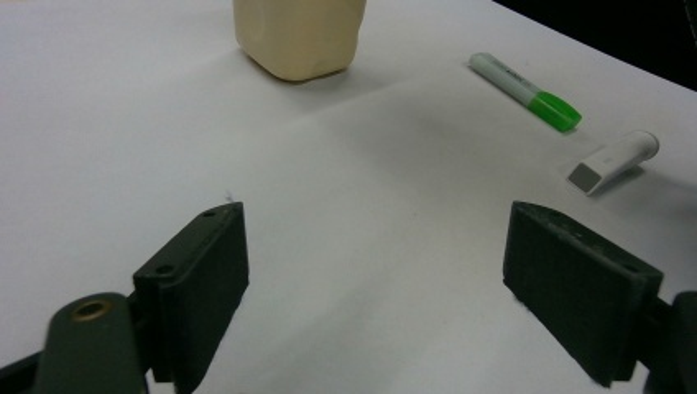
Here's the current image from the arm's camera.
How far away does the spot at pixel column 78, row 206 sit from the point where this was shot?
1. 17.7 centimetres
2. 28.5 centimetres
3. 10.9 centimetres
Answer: 1.
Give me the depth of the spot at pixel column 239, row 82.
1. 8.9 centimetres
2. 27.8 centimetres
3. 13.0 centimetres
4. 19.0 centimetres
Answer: 2.
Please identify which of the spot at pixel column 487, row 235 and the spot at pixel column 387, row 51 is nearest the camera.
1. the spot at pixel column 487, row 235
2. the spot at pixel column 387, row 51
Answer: 1.
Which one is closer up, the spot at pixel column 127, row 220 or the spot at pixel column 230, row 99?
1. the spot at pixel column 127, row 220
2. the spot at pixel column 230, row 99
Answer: 1.
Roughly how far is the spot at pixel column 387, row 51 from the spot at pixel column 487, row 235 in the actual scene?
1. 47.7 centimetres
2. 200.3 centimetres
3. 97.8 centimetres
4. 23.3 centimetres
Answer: 4.
